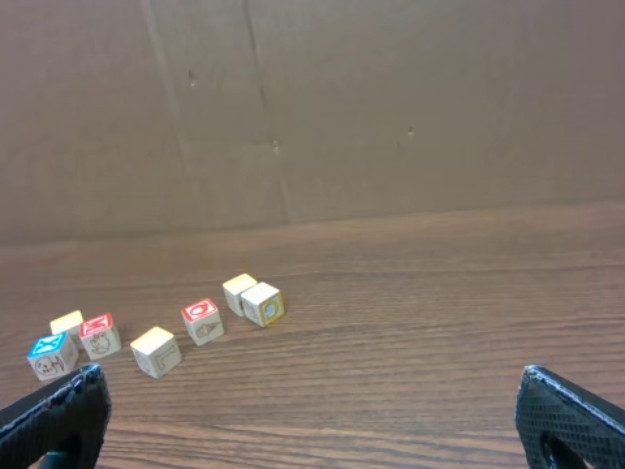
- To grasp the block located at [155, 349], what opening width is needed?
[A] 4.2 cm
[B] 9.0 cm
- A
